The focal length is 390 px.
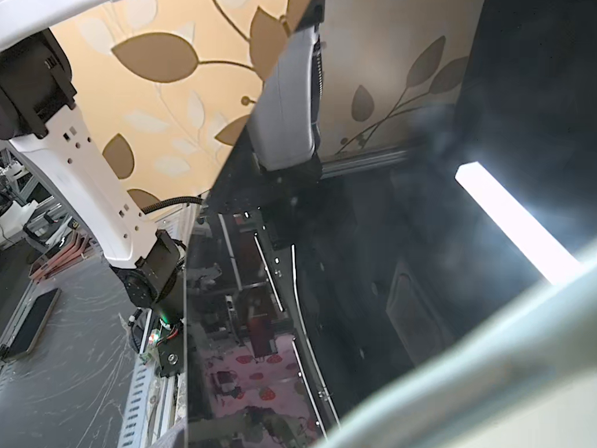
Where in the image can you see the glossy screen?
[431,251]

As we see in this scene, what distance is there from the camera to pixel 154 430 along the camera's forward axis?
462 mm

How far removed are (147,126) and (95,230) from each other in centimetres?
35.3

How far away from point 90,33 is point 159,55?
124 millimetres

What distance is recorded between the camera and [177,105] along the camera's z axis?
71.9 cm

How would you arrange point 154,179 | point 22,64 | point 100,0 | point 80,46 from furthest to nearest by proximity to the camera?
point 154,179
point 80,46
point 22,64
point 100,0

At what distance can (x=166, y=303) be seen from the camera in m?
0.54

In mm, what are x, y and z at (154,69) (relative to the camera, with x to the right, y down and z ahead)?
(-261, -264, 673)

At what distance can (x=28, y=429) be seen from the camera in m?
0.55

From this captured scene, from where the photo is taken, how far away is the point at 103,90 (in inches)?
26.68

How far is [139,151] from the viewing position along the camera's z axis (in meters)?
0.76

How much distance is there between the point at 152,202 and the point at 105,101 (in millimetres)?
230

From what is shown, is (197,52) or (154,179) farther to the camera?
(154,179)

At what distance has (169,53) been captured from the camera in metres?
0.66

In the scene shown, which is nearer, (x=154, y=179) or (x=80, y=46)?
(x=80, y=46)

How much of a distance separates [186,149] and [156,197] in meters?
0.13

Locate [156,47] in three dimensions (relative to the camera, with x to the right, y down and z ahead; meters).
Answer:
(-0.249, -0.291, 0.652)

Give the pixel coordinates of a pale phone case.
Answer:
(492, 390)

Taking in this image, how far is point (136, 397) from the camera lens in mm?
510
